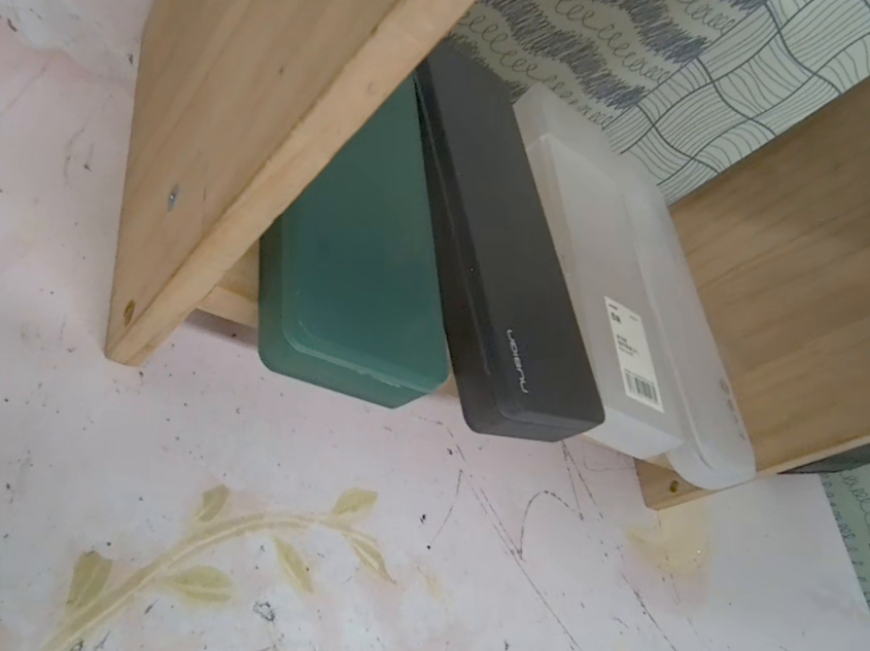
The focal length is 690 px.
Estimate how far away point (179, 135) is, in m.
0.27
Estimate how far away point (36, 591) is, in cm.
22.8
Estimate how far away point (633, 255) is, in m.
0.41
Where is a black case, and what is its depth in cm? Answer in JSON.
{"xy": [526, 385], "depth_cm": 28.5}
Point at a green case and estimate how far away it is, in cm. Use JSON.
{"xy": [354, 337], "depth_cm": 23.6}
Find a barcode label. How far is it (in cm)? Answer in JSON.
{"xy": [629, 328], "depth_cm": 36.5}
